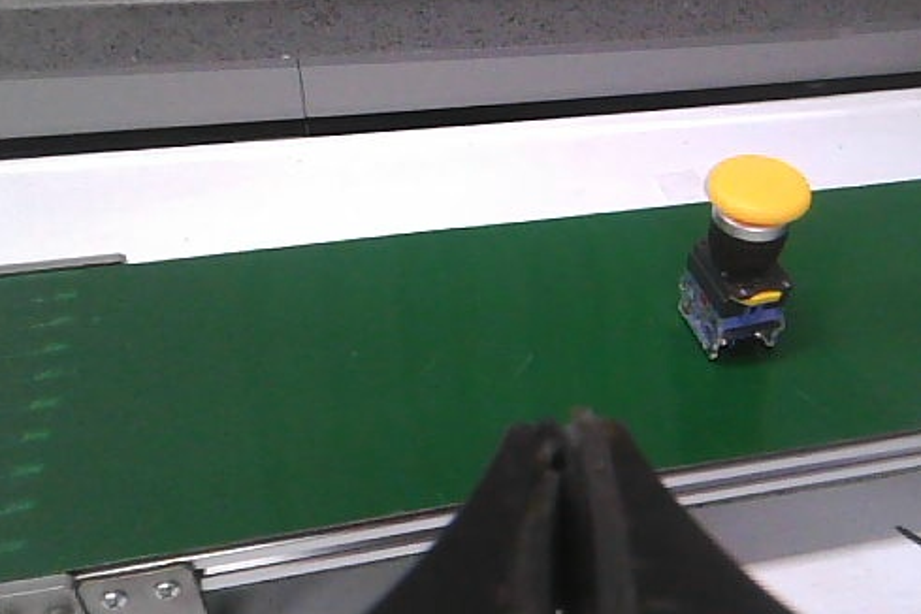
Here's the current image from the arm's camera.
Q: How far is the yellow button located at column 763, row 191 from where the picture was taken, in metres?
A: Depth: 0.329 m.
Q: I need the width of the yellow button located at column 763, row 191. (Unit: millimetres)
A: It's about 36 mm across.
